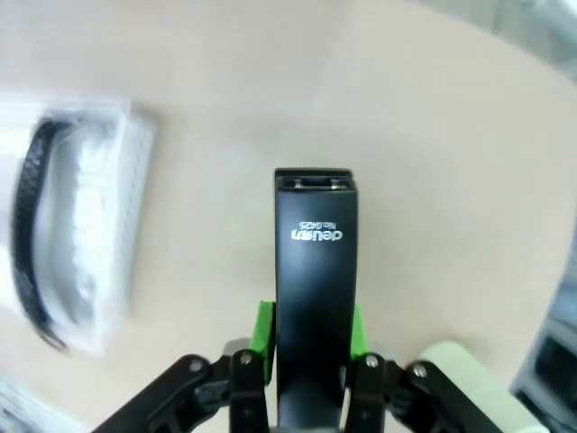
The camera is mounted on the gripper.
What's the distance from my viewpoint to the stapler at pixel column 314, row 271 (centimetres)? Just the number.
10.3
What's the distance from my viewpoint to the spot at pixel column 126, row 92 (centimetres)? Just the number.
26.7
What's the distance from my viewpoint to the spot at pixel column 133, row 191 (centimetres)? Just the number.
26.7
What's the distance from my viewpoint to the spot at pixel column 74, row 156 (centimetres)? Just the number.
22.1
What's the distance from my viewpoint to the spot at pixel column 308, row 389 (centimetres)? Just the number.
11.1
What's the distance from my viewpoint to the spot at pixel column 229, row 312 (centimetres)? Just the number.
29.7
